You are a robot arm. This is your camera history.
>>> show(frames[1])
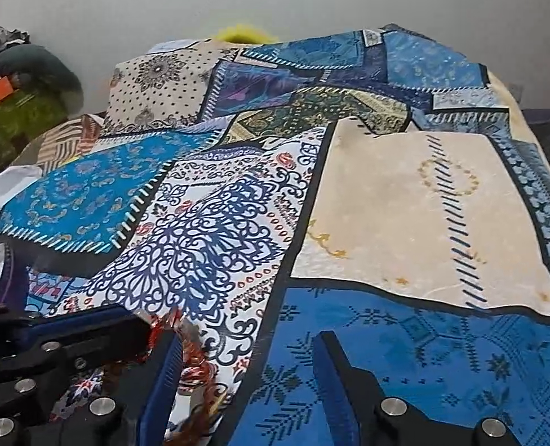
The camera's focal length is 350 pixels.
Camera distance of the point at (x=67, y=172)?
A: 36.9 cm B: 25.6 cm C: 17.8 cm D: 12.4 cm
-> A
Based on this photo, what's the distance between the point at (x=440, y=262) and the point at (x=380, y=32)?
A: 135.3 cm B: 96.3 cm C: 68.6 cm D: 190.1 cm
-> C
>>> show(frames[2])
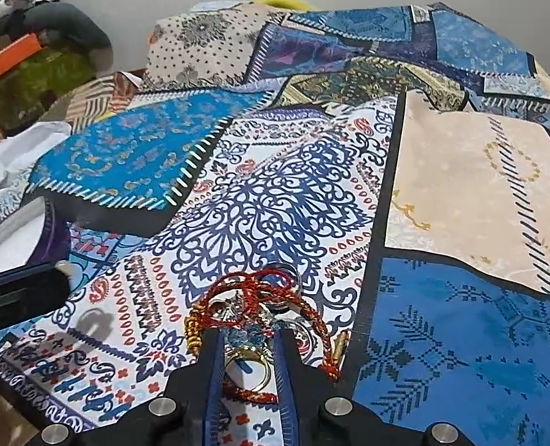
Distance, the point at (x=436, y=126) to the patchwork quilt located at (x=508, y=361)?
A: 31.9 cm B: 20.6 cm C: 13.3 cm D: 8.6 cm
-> B
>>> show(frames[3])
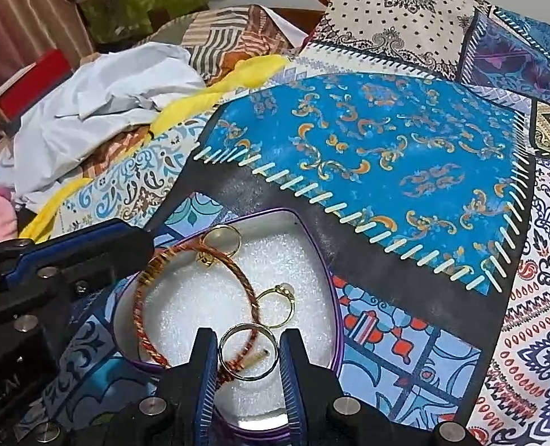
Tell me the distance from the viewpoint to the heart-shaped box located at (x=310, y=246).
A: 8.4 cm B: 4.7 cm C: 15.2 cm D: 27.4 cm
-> C
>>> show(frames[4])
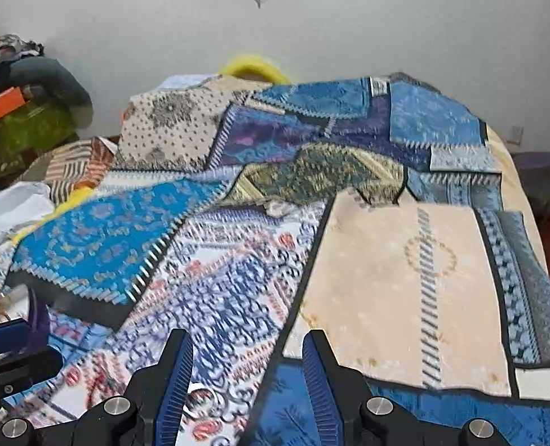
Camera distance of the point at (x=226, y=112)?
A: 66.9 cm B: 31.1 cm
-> A
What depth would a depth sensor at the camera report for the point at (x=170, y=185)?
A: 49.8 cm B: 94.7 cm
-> A
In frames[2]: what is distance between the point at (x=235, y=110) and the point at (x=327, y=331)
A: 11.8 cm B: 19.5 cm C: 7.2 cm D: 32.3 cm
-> D
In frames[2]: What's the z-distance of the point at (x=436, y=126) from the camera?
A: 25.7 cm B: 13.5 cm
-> A
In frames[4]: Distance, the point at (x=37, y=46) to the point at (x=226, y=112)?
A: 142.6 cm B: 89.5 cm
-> A
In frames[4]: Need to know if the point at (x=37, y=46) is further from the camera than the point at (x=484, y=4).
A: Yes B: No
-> A
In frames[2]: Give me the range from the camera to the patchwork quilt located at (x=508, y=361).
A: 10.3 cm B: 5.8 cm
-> A
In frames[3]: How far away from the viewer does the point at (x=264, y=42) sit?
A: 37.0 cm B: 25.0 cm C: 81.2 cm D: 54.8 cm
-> C
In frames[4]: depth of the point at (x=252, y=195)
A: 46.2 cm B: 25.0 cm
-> A
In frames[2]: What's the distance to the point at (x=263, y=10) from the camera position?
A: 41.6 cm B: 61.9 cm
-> B
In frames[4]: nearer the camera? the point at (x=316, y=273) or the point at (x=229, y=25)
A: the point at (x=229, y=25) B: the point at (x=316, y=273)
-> B
